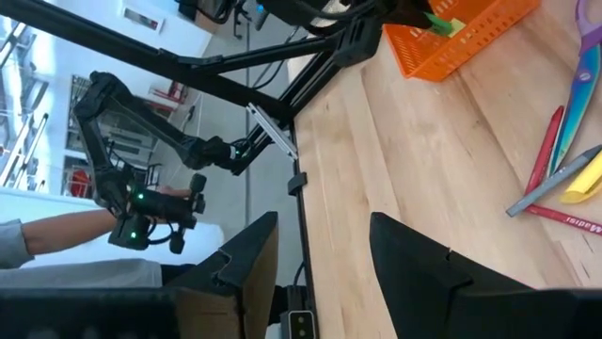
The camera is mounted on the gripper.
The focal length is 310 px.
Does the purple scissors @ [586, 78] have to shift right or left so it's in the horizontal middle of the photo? left
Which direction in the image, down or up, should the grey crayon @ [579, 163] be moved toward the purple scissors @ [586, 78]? up
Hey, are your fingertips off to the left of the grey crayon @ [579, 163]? yes
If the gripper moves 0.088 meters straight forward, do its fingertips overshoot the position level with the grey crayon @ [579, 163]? no
